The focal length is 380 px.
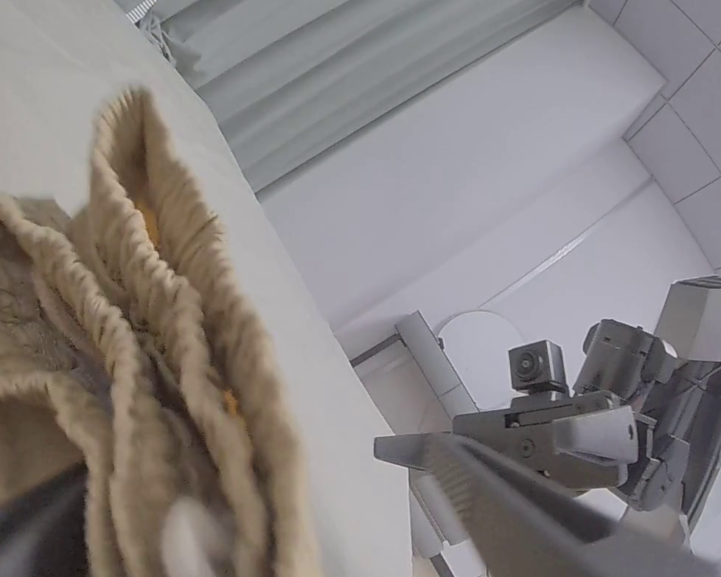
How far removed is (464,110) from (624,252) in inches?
66.44

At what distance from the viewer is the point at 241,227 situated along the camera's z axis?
0.706 m

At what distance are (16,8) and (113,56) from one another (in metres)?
0.282

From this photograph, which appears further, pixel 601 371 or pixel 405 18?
pixel 405 18

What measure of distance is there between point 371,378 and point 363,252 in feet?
3.060

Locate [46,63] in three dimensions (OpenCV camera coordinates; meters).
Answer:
(-0.284, -0.209, 0.239)

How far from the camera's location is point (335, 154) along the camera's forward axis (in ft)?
6.916

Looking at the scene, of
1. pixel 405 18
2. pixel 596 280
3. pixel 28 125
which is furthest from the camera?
pixel 596 280

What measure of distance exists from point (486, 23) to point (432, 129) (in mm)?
678

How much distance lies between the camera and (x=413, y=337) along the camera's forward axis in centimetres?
235.3

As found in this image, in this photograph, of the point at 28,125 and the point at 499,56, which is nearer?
the point at 28,125

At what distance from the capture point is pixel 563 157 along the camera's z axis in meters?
2.111

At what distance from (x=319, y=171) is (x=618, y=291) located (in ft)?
7.627

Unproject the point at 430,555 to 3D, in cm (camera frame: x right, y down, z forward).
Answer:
(49.2, 164.6, 216.1)

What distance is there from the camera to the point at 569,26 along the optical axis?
214.9cm

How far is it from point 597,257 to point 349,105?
2130mm

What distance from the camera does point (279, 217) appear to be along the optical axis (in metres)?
2.090

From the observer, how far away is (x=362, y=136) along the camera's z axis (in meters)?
2.110

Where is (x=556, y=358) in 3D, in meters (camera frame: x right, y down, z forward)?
(0.129, 0.047, 0.243)

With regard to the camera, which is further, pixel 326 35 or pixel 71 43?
pixel 326 35

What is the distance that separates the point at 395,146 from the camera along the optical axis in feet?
6.949

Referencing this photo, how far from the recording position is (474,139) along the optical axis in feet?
6.986

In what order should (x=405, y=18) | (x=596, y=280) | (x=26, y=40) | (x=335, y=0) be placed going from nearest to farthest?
(x=26, y=40) → (x=335, y=0) → (x=405, y=18) → (x=596, y=280)
